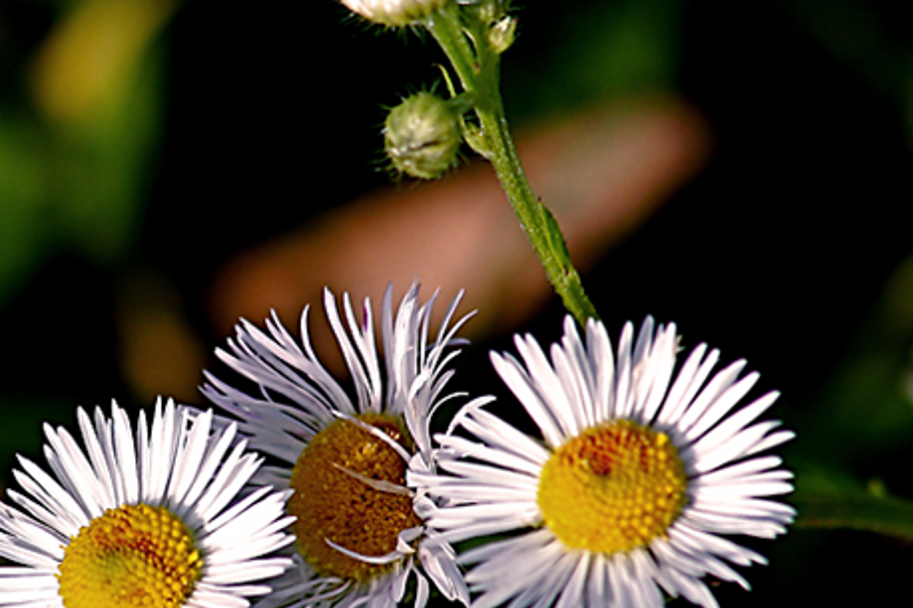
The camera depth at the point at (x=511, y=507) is 9.4 cm.
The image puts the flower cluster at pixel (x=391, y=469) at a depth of 10.0 cm.
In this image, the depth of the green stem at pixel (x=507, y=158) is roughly 9.6 cm.
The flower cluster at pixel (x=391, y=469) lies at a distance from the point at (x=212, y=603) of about 1.1 cm.
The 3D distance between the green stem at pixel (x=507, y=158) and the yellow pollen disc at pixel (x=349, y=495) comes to 1.8 cm.
